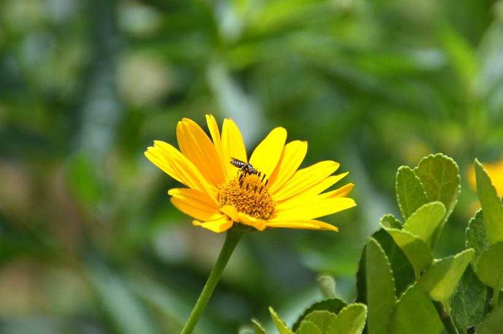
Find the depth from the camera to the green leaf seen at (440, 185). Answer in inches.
10.2

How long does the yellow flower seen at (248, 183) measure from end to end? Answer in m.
0.060

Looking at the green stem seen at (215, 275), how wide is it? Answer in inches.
0.1

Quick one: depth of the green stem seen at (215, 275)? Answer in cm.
25.6

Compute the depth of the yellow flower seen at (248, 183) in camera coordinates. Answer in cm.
30.6

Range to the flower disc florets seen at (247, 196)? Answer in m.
0.304

